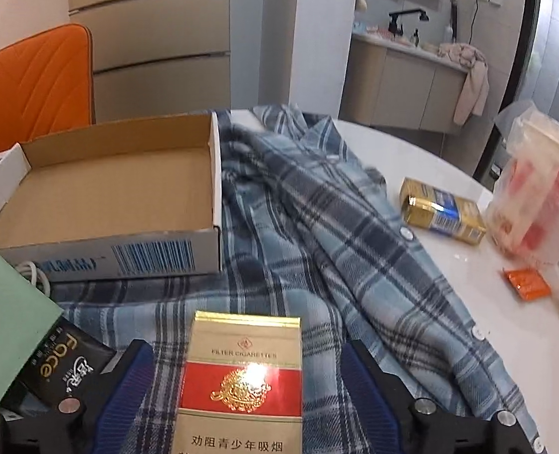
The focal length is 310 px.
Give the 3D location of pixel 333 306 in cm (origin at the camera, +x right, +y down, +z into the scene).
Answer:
(3.4, 4.8, 18.2)

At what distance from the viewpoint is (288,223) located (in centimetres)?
23.9

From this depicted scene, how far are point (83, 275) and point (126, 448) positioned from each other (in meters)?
0.118

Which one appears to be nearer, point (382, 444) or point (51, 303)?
point (382, 444)

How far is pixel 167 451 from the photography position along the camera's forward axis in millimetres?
111

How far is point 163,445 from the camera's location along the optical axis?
11.3 cm

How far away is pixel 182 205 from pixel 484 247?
291 mm

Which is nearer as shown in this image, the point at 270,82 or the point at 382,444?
the point at 382,444

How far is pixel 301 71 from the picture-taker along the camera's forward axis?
3.617 ft

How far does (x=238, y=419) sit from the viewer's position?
11.0cm

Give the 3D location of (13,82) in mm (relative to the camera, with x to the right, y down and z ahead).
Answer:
(-475, -293, 358)

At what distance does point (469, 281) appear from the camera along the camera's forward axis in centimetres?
22.1

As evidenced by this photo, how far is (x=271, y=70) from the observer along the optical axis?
1.307 m

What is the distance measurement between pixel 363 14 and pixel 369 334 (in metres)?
1.754

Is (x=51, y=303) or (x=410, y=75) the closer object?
(x=51, y=303)

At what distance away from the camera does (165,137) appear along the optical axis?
30.4cm

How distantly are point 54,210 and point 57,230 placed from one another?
3.3 centimetres

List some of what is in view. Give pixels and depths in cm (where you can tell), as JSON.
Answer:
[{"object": "plastic bag", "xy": [542, 186]}, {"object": "orange sachet", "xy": [527, 283]}, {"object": "black pack", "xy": [68, 370], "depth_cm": 11.4}]
